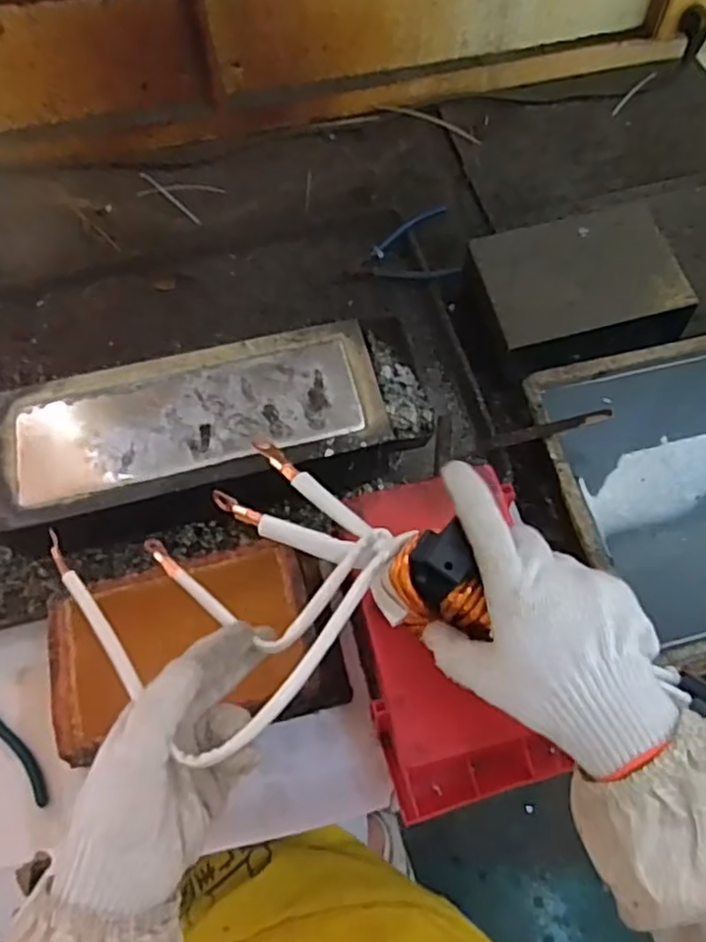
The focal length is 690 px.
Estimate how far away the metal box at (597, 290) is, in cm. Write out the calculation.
Opposite edges: (479, 313), (679, 264)
Actual size ≈ 22.6 cm
Size in pixels = √((679 − 479)² + (313 − 264)²) = 206 px
Distance from the camera = focal length × actual size / size in pixels = 690 × 22.6 / 206 = 75.7 cm
